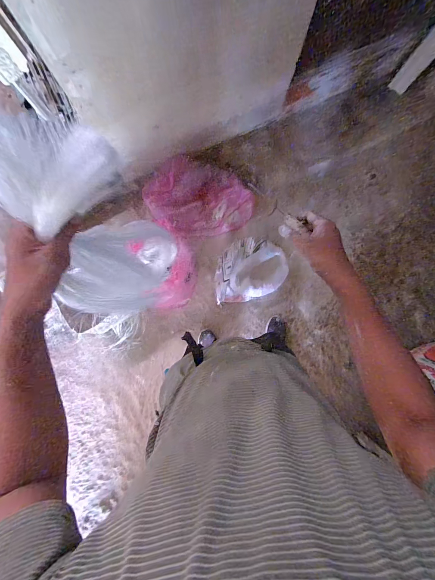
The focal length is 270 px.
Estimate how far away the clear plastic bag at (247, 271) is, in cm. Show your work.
Edges: (215, 271), (289, 271)
Real span ≈ 37.9 cm
Apparent span = 289 - 215 = 74 px
Depth = focal length · real span / apparent span = 270 · 37.9 / 74 = 138.3 cm
